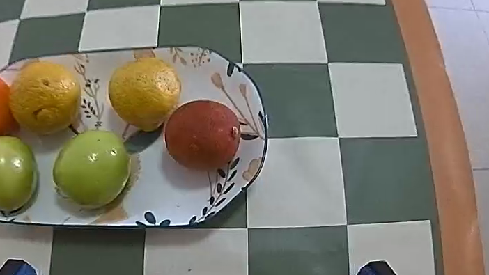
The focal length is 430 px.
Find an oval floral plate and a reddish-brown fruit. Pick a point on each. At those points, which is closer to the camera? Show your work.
Oval floral plate: at (164, 194), depth ≈ 33.7 cm
Reddish-brown fruit: at (203, 131), depth ≈ 30.5 cm
Depths: 30.5 < 33.7
Answer: reddish-brown fruit
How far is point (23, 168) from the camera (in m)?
0.32
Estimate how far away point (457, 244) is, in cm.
30.3
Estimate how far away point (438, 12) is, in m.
1.26
